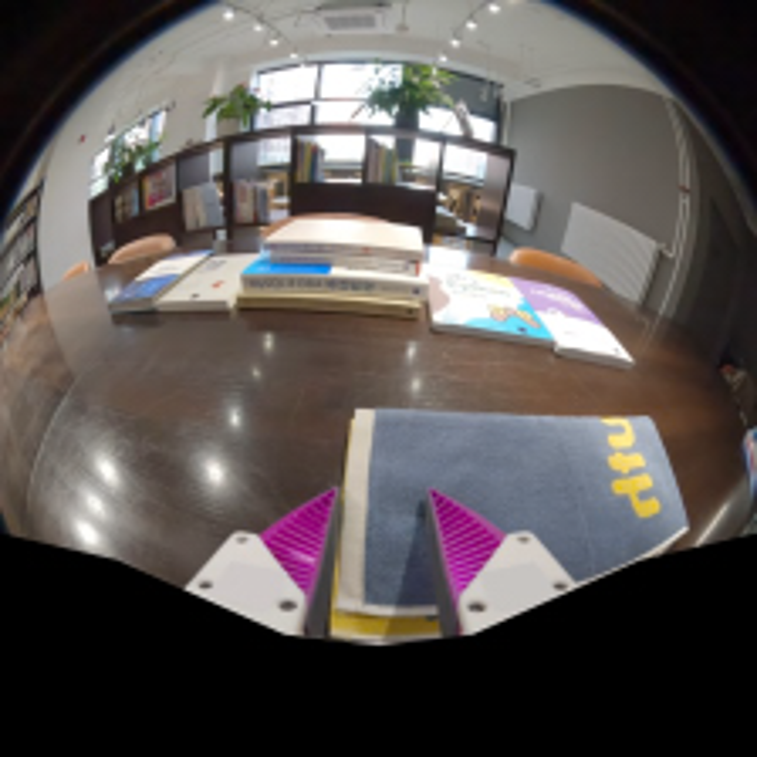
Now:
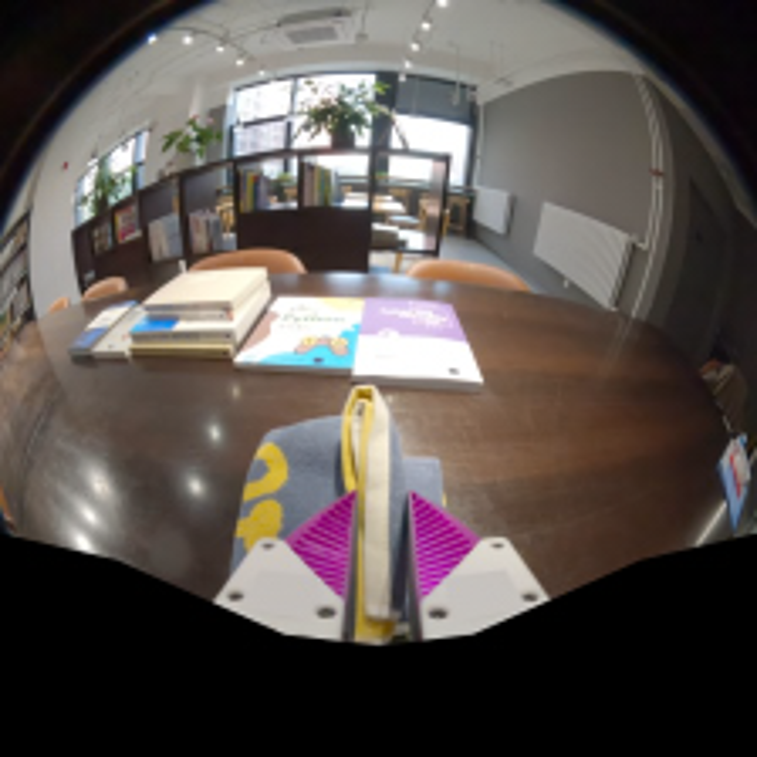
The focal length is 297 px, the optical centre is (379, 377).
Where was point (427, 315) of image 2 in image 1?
[568, 301]
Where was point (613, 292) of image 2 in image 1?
[640, 294]
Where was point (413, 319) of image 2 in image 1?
[561, 302]
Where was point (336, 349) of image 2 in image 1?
[527, 321]
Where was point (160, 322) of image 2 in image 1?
[297, 267]
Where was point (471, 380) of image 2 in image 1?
[628, 359]
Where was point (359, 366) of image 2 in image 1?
[558, 339]
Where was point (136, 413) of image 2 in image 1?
[300, 383]
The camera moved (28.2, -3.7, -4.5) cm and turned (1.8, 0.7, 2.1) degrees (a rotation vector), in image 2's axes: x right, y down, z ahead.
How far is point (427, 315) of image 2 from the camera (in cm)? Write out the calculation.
In image 1: (568, 301)
Lens distortion: too large to triangulate
Depth ≈ 55.9 cm
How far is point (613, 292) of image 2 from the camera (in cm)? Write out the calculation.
In image 1: (640, 294)
Lens distortion: too large to triangulate
Depth ≈ 173.3 cm
